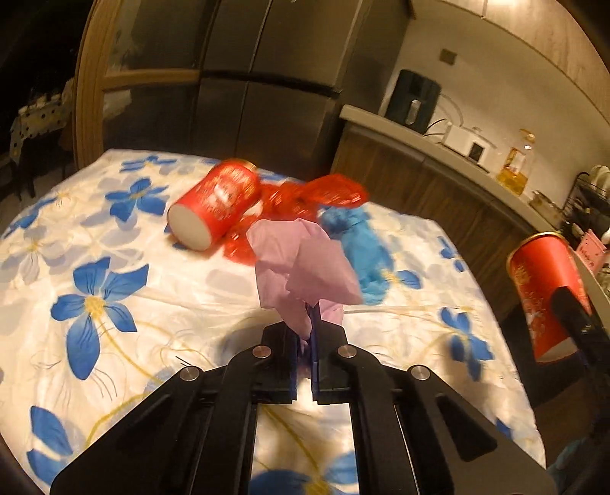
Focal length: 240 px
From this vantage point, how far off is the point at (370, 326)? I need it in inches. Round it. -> 7in.
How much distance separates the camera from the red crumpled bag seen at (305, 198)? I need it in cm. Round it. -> Depth: 21cm.
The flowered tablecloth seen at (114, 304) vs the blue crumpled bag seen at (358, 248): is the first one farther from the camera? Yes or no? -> no
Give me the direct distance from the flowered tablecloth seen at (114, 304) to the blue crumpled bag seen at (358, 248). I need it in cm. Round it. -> 22cm
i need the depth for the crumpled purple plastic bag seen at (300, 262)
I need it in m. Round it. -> Its depth is about 0.10m.
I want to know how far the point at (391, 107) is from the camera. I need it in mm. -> I'd say 907mm.
